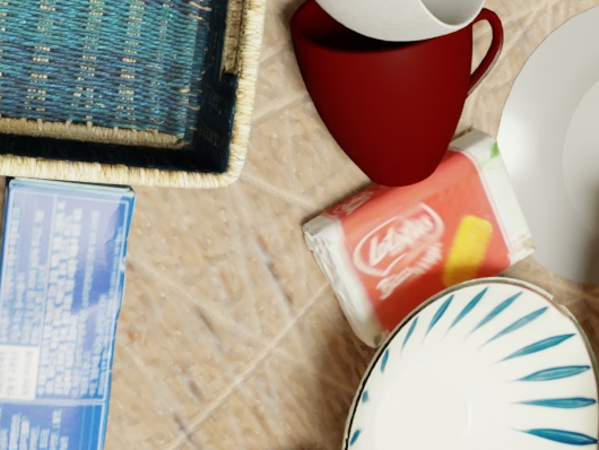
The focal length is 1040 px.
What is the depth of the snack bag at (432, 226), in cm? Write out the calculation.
Opposite edges: (330, 287), (513, 189)
Physical size: about 11.3 cm
Size in pixels = sqrt((513 - 330)^2 + (287 - 189)^2) = 208 px
Distance from the camera = focal length * physical size / size in pixels = 1040 * 11.3 / 208 = 56.5 cm
